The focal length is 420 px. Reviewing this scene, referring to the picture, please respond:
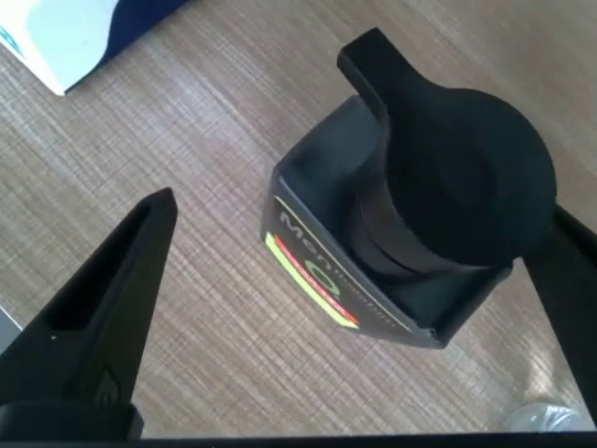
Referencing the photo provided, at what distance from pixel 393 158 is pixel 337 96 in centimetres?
15.3

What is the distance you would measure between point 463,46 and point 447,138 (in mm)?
186

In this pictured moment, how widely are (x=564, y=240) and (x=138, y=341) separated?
0.098m

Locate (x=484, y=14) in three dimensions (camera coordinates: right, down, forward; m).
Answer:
(0.104, -0.118, 0.230)

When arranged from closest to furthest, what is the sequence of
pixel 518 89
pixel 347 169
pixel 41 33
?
pixel 347 169 → pixel 41 33 → pixel 518 89

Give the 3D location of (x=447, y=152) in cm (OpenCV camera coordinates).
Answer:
(2.7, -1.3, 7.4)

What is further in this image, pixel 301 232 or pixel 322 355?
pixel 322 355

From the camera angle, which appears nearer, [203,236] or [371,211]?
[371,211]

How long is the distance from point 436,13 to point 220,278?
18.5 cm

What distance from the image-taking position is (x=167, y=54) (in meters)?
0.209

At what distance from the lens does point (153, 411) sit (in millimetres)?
184

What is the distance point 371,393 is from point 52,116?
0.201m

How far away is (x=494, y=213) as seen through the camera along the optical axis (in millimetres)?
72

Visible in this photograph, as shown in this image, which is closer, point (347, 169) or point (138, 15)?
point (347, 169)

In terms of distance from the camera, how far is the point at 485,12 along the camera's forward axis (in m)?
0.229

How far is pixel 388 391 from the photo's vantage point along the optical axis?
19.5 cm

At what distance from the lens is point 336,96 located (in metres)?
0.215

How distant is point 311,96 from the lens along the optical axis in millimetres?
214

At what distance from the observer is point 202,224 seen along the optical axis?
199mm

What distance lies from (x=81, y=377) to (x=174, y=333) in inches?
4.95

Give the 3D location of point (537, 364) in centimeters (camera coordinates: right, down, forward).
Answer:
(11.9, 7.0, 20.4)

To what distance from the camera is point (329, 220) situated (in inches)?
3.97

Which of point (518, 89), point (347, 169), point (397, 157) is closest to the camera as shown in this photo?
point (397, 157)
